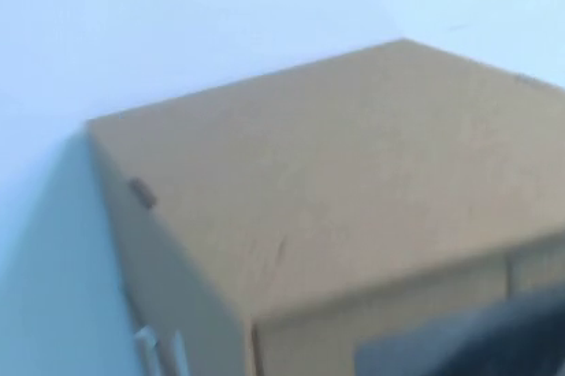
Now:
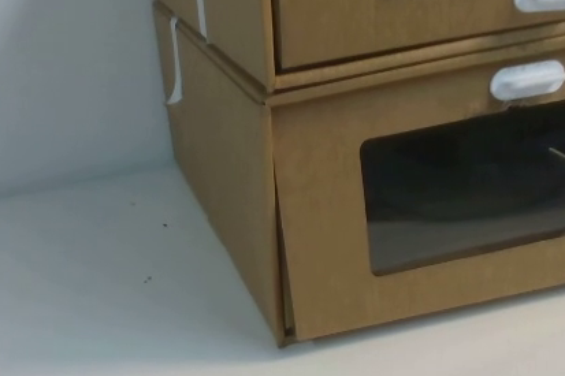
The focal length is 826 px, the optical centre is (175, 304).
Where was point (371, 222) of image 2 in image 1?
out of view
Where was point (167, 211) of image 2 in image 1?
out of view
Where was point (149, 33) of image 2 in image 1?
[120, 304]
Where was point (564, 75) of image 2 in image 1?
out of view
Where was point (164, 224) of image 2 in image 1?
out of view
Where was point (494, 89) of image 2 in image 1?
out of view
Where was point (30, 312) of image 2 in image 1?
out of view
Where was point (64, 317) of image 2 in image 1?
out of view
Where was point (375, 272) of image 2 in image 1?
out of view
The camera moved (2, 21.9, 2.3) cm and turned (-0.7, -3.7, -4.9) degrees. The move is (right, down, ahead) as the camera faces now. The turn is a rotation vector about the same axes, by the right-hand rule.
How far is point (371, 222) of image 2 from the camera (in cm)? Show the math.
In image 1: out of view, so can't triangulate
Depth by eye ≈ 43.6 cm
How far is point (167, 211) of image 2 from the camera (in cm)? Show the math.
In image 1: out of view, so can't triangulate
Depth by eye ≈ 66.1 cm
